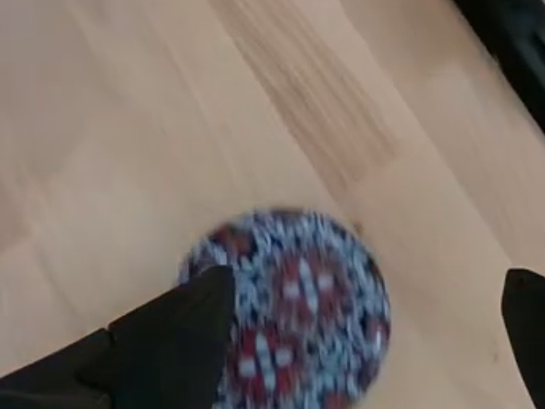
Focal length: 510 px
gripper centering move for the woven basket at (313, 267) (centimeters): not in view
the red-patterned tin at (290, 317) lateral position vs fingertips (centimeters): 1.8 to the left
